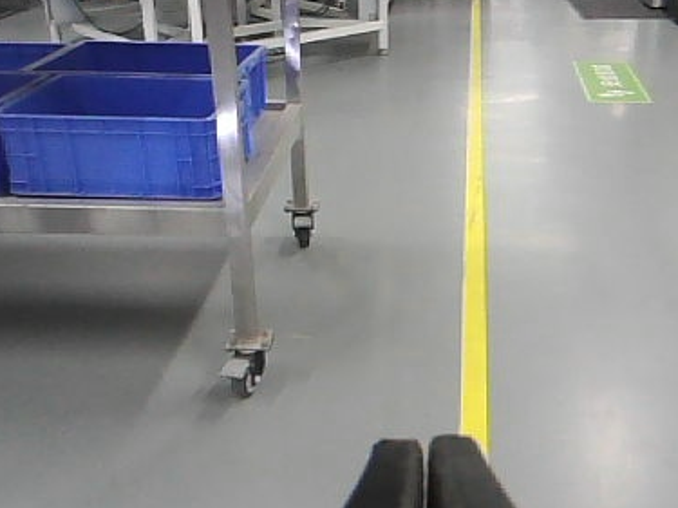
- How far is the spot at pixel [268, 434] located from the spot at pixel [503, 405], in meters?
- Roughly 0.47 m.
- Which is farther from the spot the photo was taken from, the spot at pixel [584, 192] or the spot at pixel [581, 398]?
- The spot at pixel [584, 192].
- From the camera, how far is the spot at pixel [662, 170], in meters?
- Roughly 2.97 m.
- What's the distance from my viewpoint to the spot at pixel [646, 140], in meters?
- Roughly 3.27 m.
- Quick one: depth of the spot at pixel [503, 405], in meters?
- Roughly 1.76 m.
